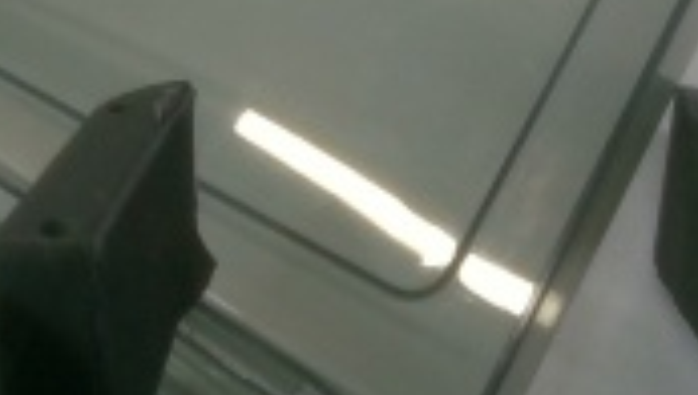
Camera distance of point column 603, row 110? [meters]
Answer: Maybe 0.108 m.
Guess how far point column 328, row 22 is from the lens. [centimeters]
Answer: It's roughly 14.0 cm from the lens.
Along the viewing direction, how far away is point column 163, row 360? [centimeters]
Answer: The depth is 8.4 cm.
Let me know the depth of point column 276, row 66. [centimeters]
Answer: Point column 276, row 66 sits about 14.3 cm away.
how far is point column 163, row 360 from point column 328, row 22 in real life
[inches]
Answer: ~2.8 in
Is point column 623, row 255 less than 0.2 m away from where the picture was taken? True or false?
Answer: True
